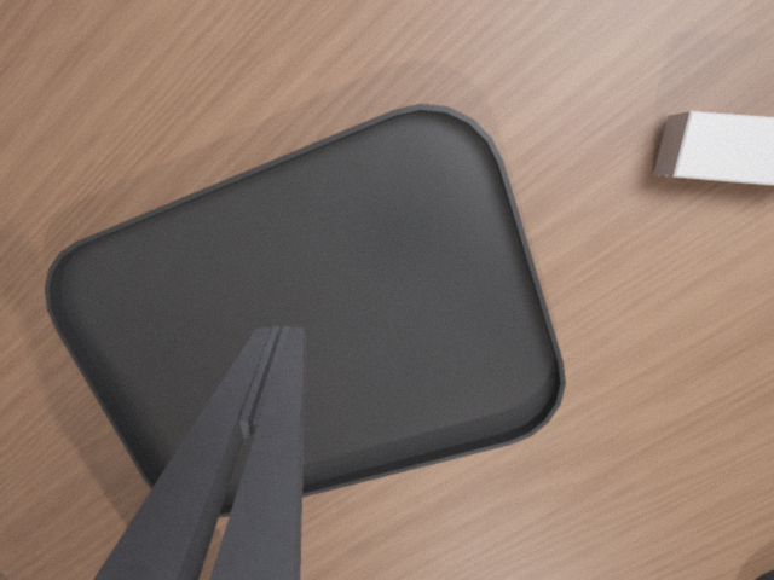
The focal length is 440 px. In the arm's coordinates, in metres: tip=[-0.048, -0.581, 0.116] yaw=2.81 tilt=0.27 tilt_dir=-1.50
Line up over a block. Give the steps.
Block: pixel (717, 148)
Going straight down, the gripper lands at: (365, 237)
Gap right in the picture ~ 0.162 m
Gap up in the picture ~ 0.043 m
Picture right, in the arm's axes = (cos(yaw), sin(yaw)) = (cos(2.81), sin(2.81)) = (-0.946, 0.326)
Picture up, in the arm's axes = (-sin(yaw), cos(yaw)) = (-0.326, -0.946)
Move = gap right * picture right + gap up * picture up = 0.162 * (-0.946, 0.326) + 0.043 * (-0.326, -0.946) = (-0.167, 0.012) m
New position = tip + move = (-0.048, -0.581) + (-0.167, 0.012) = (-0.215, -0.569) m
Length of the move = sqrt((-0.167)**2 + 0.012**2) = 0.167 m
Lined up before the move (within 0.02 m)? 0.167 >= 0.02, so no
